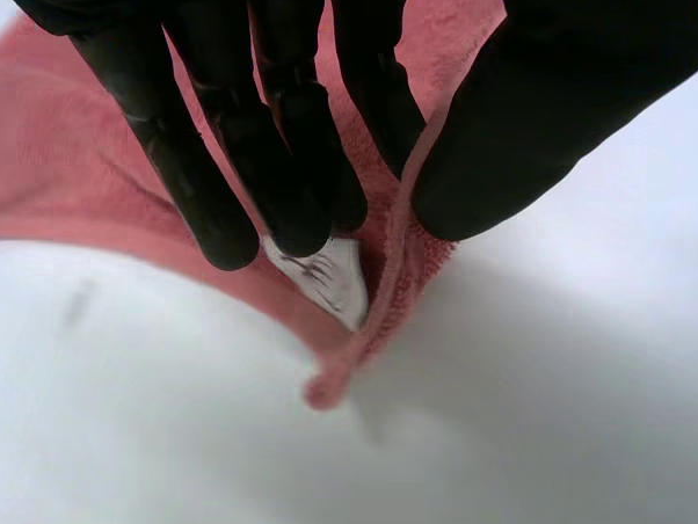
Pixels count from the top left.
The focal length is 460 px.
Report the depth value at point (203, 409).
Somewhere near 0.217 metres.

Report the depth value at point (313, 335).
Somewhere near 0.217 metres.

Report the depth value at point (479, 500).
Somewhere near 0.183 metres.

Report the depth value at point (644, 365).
Somewhere near 0.188 metres.

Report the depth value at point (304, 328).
Somewhere near 0.219 metres.

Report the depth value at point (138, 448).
Somewhere near 0.217 metres.

